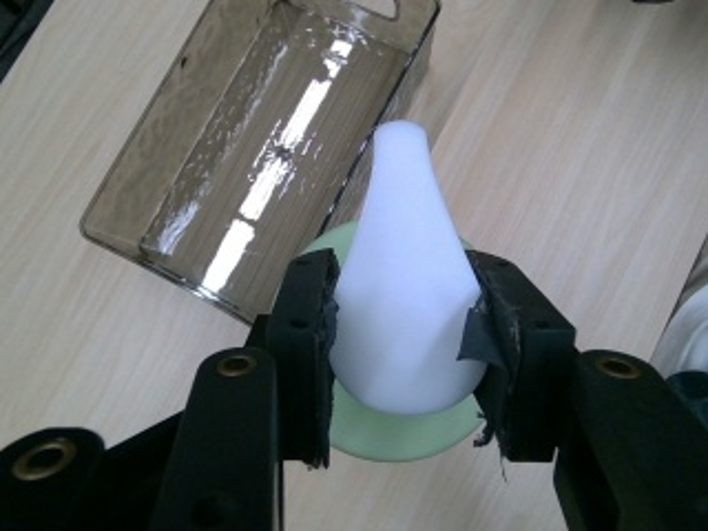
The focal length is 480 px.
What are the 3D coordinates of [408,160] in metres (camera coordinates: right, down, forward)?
(0.013, -0.025, 0.112)

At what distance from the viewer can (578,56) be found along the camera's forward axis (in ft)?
1.311

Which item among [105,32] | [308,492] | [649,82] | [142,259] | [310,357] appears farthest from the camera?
[105,32]

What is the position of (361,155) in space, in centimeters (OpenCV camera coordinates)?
(0.5, -7.3, 31.8)

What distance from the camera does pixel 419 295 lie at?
9.1cm

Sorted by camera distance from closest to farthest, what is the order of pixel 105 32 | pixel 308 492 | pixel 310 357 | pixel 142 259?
1. pixel 310 357
2. pixel 142 259
3. pixel 308 492
4. pixel 105 32

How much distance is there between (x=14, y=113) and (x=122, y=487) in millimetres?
488

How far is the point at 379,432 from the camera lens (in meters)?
0.151

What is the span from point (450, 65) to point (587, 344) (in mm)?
253

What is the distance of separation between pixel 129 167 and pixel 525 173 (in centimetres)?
30.3

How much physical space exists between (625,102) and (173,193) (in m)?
0.382

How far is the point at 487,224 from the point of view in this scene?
0.384 meters

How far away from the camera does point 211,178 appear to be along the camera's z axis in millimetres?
405

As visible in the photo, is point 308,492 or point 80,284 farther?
point 80,284

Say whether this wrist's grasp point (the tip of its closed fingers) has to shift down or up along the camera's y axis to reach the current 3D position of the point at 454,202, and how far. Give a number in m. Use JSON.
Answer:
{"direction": "up", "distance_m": 0.059}

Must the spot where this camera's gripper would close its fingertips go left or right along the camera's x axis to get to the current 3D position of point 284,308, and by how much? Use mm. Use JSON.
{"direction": "left", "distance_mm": 22}

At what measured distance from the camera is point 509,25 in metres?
0.408

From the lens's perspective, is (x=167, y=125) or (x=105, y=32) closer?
(x=167, y=125)

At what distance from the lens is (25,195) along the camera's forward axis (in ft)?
1.372

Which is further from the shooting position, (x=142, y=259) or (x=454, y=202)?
(x=454, y=202)

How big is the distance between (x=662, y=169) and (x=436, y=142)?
181 mm

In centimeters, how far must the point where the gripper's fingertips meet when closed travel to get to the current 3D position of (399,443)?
6.1

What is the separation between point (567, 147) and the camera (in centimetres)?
38.8

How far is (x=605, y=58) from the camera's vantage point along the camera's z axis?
39.8 centimetres

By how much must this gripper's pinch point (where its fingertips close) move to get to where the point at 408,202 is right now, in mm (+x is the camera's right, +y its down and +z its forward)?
(1, -21, -11)

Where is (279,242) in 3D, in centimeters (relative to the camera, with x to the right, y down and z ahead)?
(-6.1, -1.9, 39.5)

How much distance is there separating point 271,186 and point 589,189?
0.847 ft
